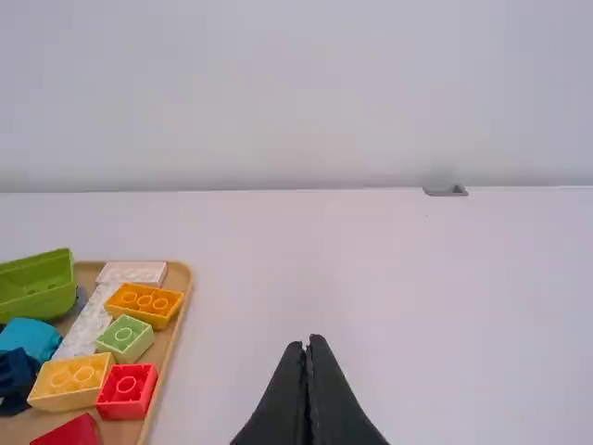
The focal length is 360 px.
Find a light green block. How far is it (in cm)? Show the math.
Pixel: (128, 337)
Edge pixels: (110, 326), (141, 354)
Apparent size = √((141 - 110)² + (354 - 326)²) = 42 px
Actual size ≈ 3.6 cm
Depth = focal length × actual size / apparent size = 360 × 3.6 / 42 = 30.9 cm
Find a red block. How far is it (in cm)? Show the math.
Pixel: (126, 393)
Edge pixels: (126, 364), (126, 418)
Apparent size = 418 - 364 = 54 px
Actual size ≈ 3.7 cm
Depth = focal length × actual size / apparent size = 360 × 3.7 / 54 = 24.7 cm
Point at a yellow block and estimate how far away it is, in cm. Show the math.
Pixel: (69, 384)
Edge pixels: (67, 359), (75, 408)
Apparent size = √((75 - 67)² + (408 - 359)²) = 50 px
Actual size ≈ 3.7 cm
Depth = focal length × actual size / apparent size = 360 × 3.7 / 50 = 26.6 cm
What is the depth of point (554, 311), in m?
0.359
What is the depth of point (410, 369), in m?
0.304
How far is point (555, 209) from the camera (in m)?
0.528
